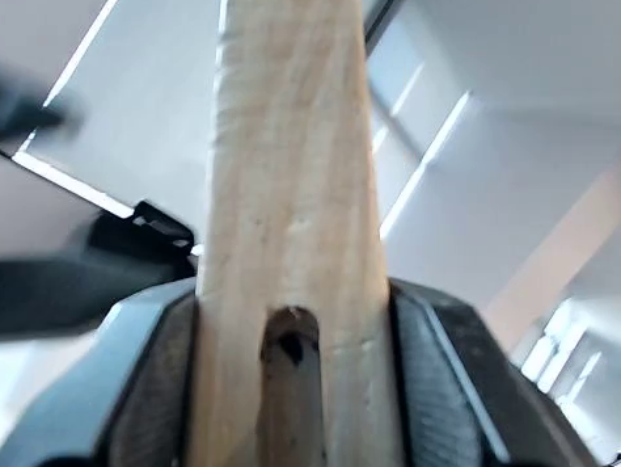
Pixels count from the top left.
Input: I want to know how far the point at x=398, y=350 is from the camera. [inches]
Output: It's 3.1 in away.
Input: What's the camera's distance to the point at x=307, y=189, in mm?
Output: Estimated at 92 mm.
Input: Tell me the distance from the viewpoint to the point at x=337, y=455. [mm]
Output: Estimated at 68 mm.
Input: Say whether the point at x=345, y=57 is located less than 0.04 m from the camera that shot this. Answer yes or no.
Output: no
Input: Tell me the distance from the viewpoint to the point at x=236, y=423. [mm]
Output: I'd say 69 mm.
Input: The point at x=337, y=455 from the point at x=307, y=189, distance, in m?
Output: 0.055 m
